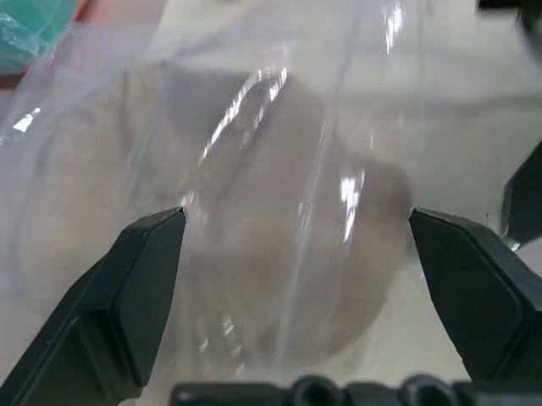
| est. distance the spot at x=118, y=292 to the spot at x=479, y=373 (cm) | 7.7 |
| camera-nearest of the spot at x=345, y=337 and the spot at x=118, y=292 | spot at x=118, y=292 |
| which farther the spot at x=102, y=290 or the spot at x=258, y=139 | spot at x=258, y=139 |
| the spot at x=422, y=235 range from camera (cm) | 9.9 |
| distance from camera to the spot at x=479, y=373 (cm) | 7.1 |
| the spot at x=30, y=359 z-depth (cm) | 5.3 |
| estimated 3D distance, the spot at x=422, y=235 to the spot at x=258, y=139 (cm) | 17.2 |
